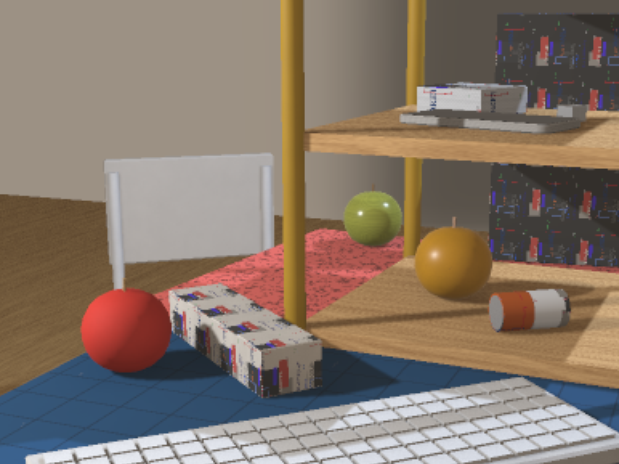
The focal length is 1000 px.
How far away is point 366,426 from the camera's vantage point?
25.24 inches

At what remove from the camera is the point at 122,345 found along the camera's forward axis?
2.501ft

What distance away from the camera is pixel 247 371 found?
0.75m

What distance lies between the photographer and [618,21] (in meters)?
1.06

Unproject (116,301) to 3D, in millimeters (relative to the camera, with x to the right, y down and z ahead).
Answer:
(-149, 53, 773)

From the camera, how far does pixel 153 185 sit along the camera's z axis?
8.147ft

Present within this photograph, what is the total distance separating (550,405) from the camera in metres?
0.67

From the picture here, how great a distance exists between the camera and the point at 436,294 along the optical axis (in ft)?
3.04

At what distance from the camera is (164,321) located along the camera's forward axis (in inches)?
30.82

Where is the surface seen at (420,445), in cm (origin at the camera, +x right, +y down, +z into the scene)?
(6.9, 13.2, 61.1)

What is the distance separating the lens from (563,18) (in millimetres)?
1080

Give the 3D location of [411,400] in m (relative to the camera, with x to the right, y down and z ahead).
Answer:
(0.071, 0.117, 0.688)
